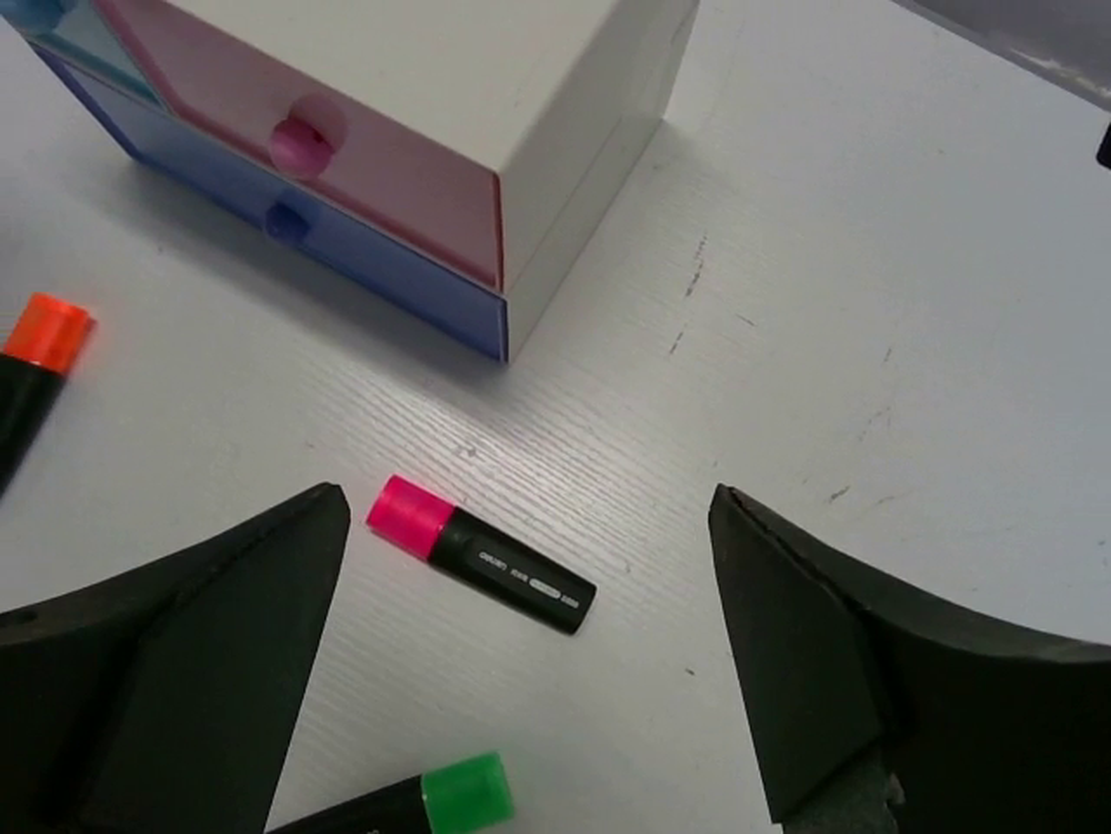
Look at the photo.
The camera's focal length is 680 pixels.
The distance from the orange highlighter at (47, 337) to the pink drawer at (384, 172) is 20.8 cm.
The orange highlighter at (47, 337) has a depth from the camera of 31.0 cm.
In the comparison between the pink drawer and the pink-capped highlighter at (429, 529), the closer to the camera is the pink drawer.
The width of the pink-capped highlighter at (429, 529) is 2.6 cm.
